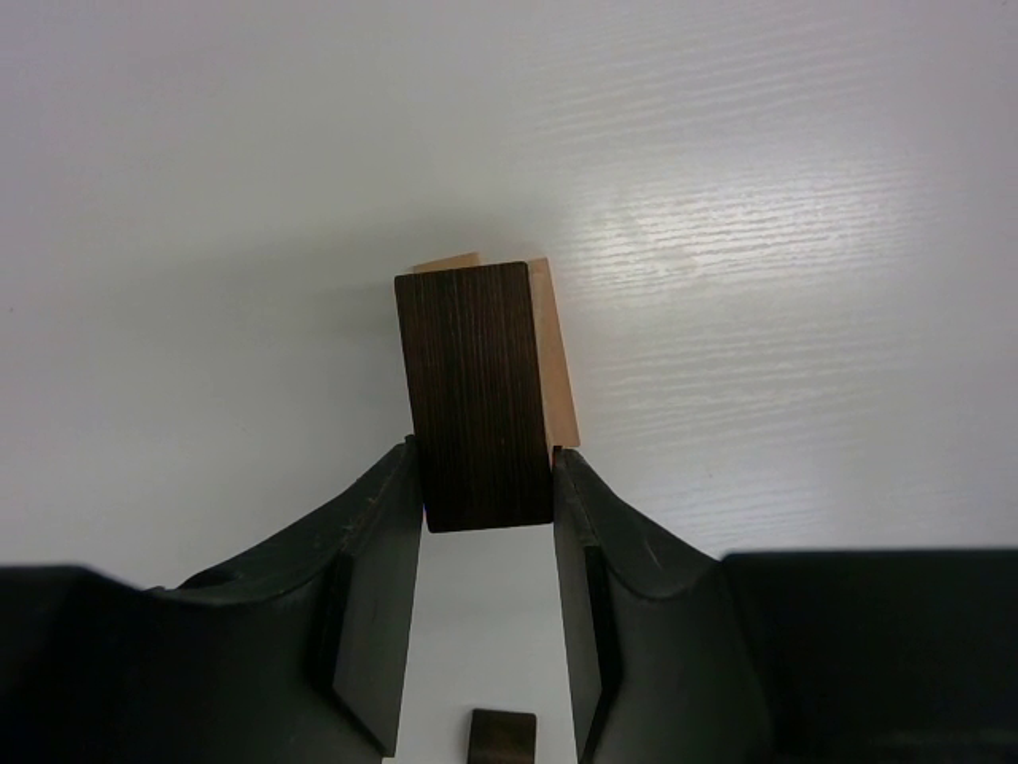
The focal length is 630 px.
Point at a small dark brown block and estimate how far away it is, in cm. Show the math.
Location: (503, 739)
Edge pixels: (470, 736), (535, 736)
Size in pixels = 535 − 470 = 65 px
Real size ≈ 2.9 cm
Depth = focal length × real size / size in pixels = 630 × 2.9 / 65 = 28.1 cm
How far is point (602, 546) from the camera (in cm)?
8.5
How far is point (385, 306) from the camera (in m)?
0.252
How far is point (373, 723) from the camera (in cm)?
9.5
